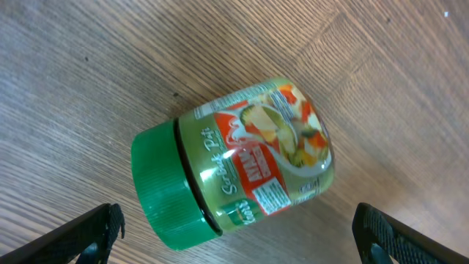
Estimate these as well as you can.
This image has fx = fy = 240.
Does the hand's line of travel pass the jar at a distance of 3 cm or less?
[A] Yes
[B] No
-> A
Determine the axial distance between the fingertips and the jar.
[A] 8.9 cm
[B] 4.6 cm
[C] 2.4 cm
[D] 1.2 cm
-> D
